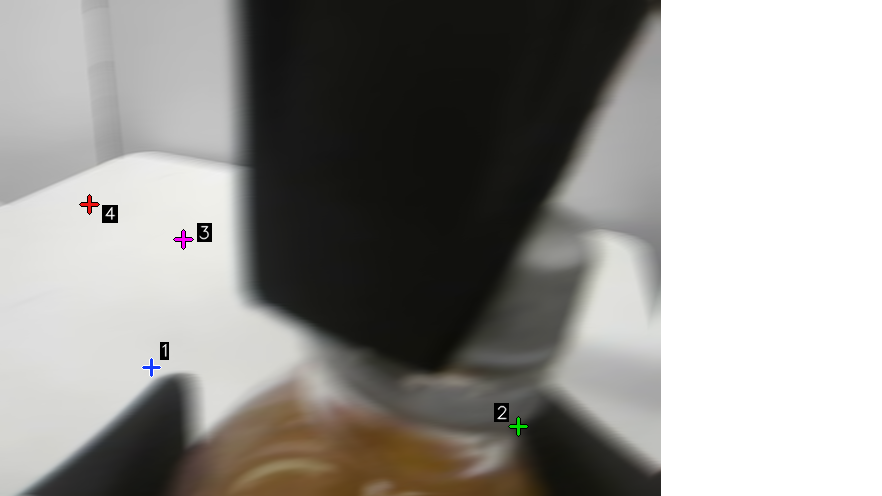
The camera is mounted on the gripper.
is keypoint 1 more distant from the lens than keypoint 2 Yes.
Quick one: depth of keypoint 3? 21.3 inches or so.
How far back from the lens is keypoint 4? Depth: 23.5 inches.
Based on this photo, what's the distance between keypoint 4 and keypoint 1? About 10.8 inches.
